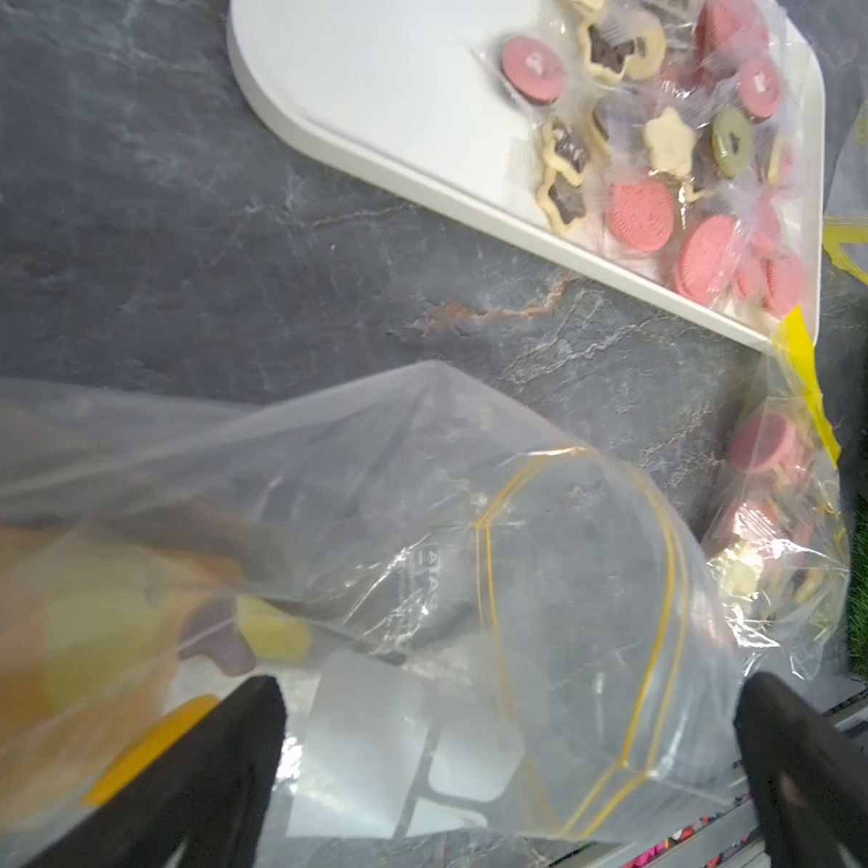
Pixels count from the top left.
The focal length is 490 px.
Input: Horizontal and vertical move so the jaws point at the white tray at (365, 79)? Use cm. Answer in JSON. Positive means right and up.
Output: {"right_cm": -5.1, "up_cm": 11.5}
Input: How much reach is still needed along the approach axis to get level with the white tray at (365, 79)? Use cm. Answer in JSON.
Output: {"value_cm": 16.2}
